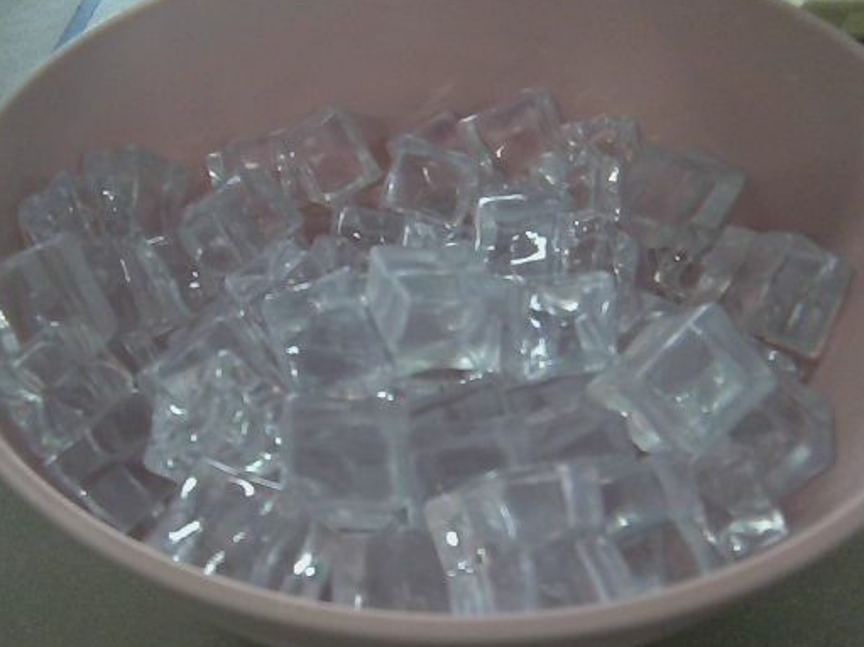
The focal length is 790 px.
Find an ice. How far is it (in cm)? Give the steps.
Position in the image: (690, 375)
Edges: (630, 432), (738, 331)
Size in pixels = sqrt((738 - 630)^2 + (432 - 331)^2) = 148 px
True size ≈ 2.9 cm
Depth = focal length * true size / size in pixels = 790 * 2.9 / 148 = 15.5 cm
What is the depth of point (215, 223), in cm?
19.4
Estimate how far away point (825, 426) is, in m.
0.150
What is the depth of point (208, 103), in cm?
22.6
